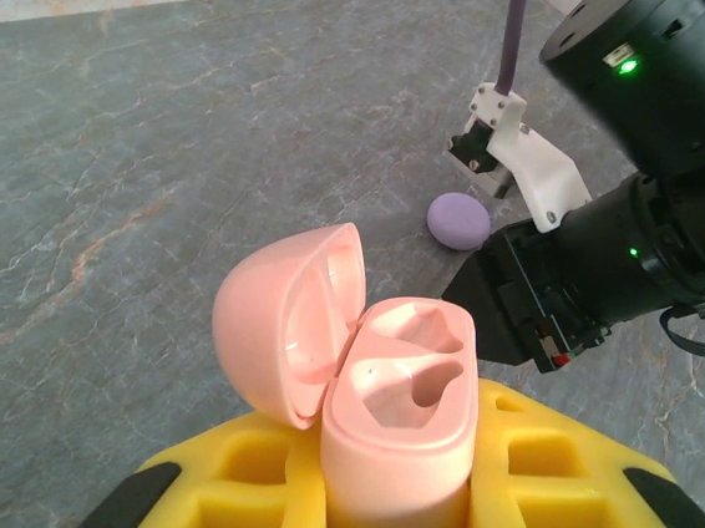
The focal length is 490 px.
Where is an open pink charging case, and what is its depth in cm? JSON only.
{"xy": [399, 397], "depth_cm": 7.2}
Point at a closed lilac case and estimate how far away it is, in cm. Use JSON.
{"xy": [458, 221], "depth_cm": 37.2}
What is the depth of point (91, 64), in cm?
41.6
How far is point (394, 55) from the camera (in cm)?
52.4
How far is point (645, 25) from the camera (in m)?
0.143
